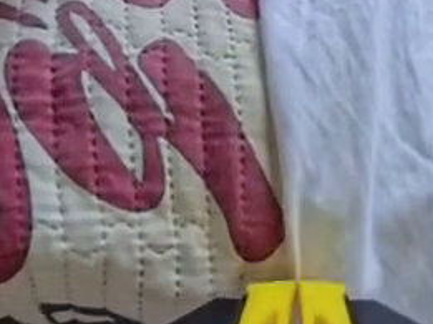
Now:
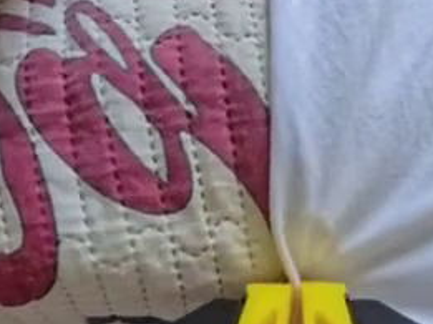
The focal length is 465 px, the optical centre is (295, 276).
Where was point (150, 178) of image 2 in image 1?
[126, 176]
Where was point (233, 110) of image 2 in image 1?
[207, 122]
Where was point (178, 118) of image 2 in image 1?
[157, 123]
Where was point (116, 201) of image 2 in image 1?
[93, 194]
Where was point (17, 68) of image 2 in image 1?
[6, 55]
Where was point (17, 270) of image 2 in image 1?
out of view
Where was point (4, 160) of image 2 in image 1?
out of view
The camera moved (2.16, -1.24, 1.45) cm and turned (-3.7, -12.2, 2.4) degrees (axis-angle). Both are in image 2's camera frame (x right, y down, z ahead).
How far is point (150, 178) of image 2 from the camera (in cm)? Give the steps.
Same point in image 1: (126, 176)
Lens distortion: too large to triangulate
Depth ~ 15.1 cm
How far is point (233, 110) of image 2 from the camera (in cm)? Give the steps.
Same point in image 1: (207, 122)
Lens distortion: too large to triangulate
Depth ~ 15.6 cm
